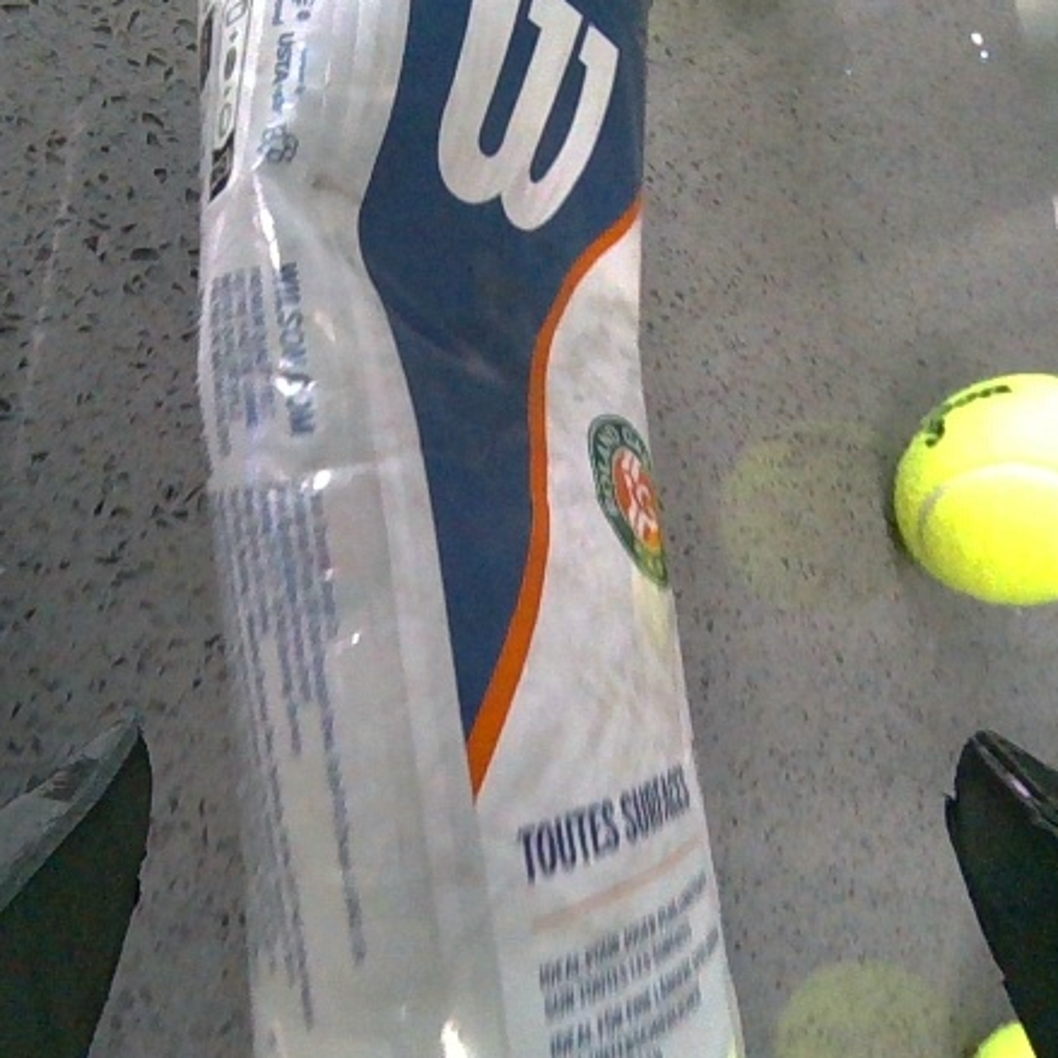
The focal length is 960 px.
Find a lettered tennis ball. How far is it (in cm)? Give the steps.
Location: (1027, 478)
Edges: (1026, 374), (1026, 603)
Apparent size = 603 - 374 = 229 px
Physical size ≈ 6.5 cm
Depth = focal length * physical size / apparent size = 960 * 6.5 / 229 = 27.2 cm
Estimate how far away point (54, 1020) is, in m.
0.082
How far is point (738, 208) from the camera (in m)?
0.272
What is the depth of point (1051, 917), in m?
0.084
